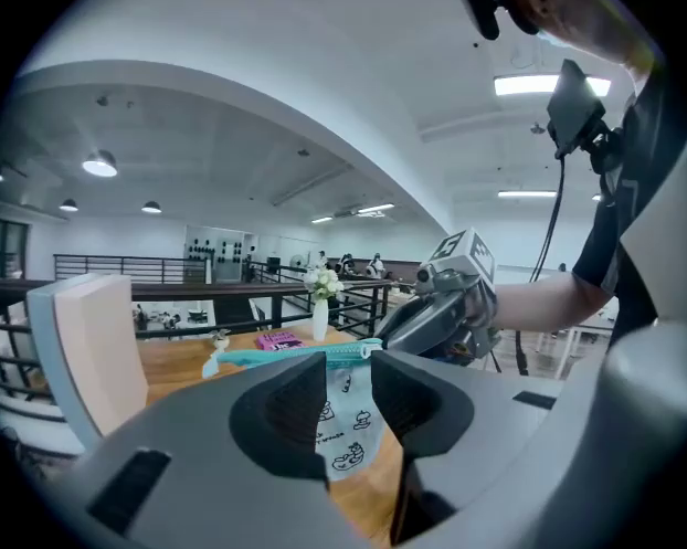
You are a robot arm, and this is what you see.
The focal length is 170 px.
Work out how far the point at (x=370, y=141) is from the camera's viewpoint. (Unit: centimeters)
The camera is 135 cm from the point at (x=370, y=141).
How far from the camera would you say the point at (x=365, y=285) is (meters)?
It's 1.53 m away.
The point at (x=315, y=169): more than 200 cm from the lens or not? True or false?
True
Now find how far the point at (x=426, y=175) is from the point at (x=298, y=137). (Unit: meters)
2.38 m
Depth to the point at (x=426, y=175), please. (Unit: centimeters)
Roughly 243 cm from the viewpoint.
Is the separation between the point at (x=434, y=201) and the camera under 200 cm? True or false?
False
